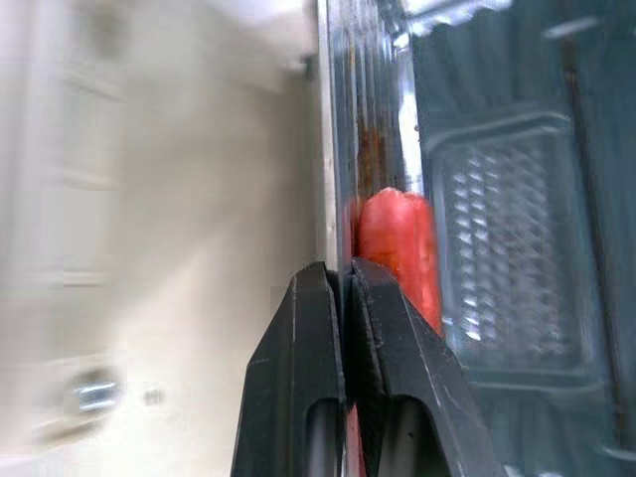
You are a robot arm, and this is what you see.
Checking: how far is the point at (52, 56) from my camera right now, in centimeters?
13.1cm

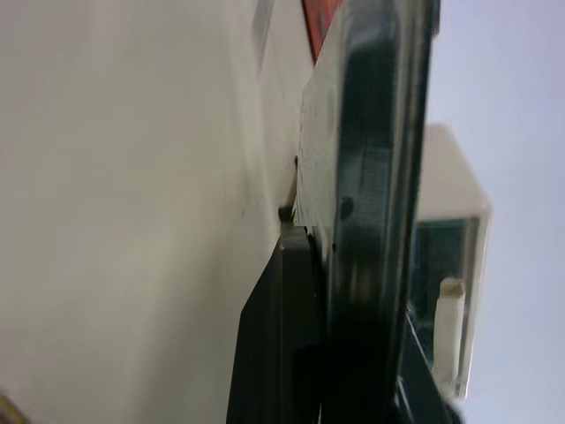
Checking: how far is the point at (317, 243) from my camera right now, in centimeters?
7.2cm

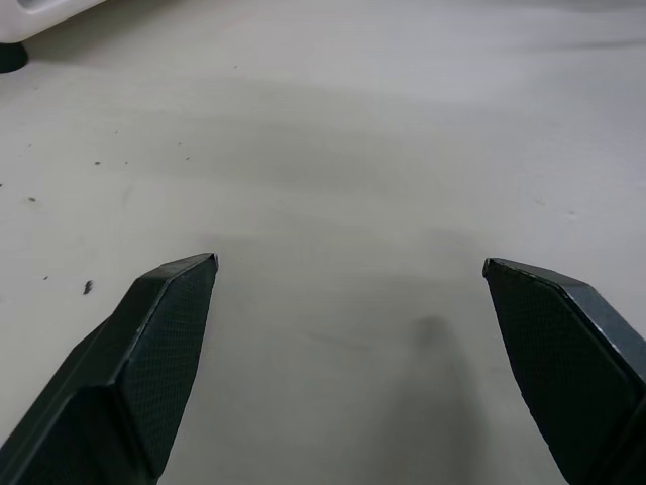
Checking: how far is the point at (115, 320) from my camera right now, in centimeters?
6.5cm

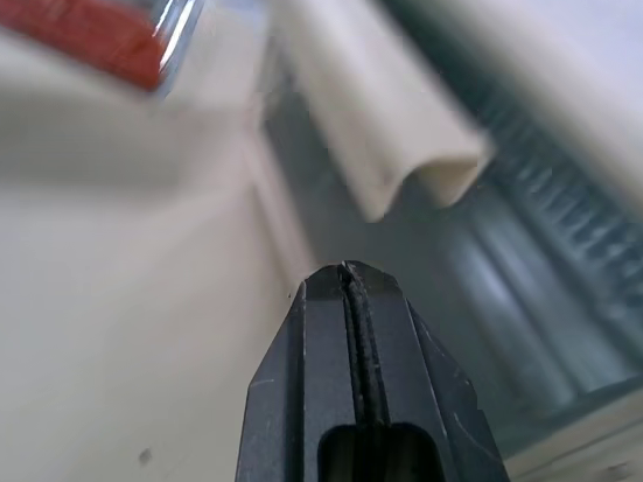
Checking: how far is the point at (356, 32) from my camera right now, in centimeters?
14.5cm

